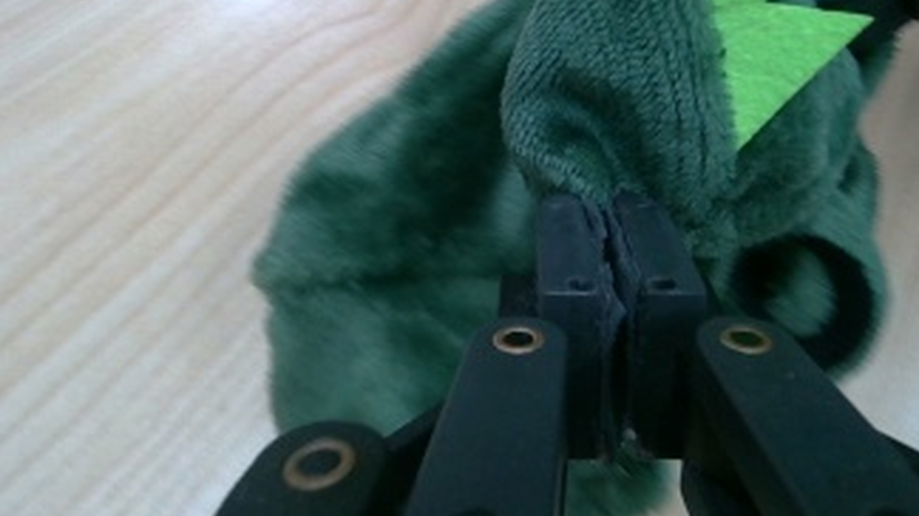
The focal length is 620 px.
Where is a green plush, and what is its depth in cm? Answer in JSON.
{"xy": [568, 97], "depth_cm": 10.1}
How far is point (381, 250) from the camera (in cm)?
13.0
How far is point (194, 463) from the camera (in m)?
0.149
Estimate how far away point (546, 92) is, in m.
0.101
